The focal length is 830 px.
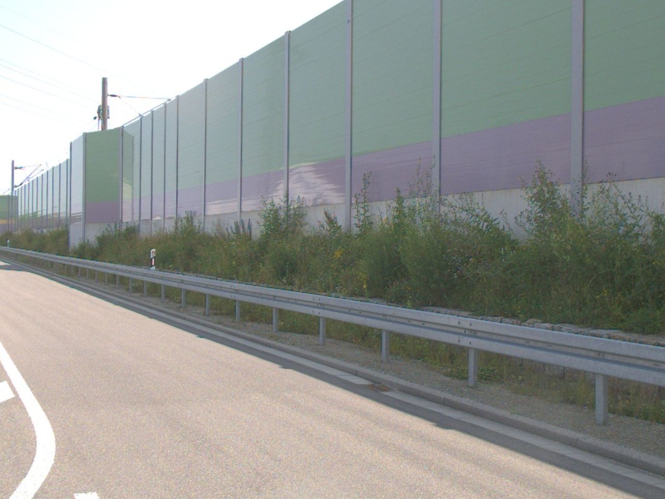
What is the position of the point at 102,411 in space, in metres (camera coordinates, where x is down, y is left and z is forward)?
(1.41, 2.09, 7.56)

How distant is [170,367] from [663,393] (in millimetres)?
5690

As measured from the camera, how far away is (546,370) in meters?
10.3

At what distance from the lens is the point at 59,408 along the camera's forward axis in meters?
7.77

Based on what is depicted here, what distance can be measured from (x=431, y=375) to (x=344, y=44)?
439 inches

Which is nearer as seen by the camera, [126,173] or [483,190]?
[483,190]

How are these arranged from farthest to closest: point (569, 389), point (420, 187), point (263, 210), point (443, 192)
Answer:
point (263, 210) > point (443, 192) > point (420, 187) > point (569, 389)

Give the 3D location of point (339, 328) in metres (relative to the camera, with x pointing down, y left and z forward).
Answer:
(1.22, -0.12, 13.61)

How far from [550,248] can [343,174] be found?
324 inches

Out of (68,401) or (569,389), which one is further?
(569,389)

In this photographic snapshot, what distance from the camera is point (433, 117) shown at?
1585 centimetres

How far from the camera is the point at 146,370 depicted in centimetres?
1011

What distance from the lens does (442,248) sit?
1296 cm

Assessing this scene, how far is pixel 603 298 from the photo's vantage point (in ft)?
33.9

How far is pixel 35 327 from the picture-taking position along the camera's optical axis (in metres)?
14.8

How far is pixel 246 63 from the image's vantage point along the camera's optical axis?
83.4ft

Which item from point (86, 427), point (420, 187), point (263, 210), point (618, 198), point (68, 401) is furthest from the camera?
point (263, 210)

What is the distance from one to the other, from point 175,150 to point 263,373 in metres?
23.7

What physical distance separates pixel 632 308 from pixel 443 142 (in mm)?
6515

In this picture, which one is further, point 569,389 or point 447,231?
point 447,231

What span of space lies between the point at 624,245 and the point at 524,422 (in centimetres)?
329

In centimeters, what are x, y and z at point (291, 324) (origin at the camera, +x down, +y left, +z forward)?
(130, 74, 1520)

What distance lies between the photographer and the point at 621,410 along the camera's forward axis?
312 inches
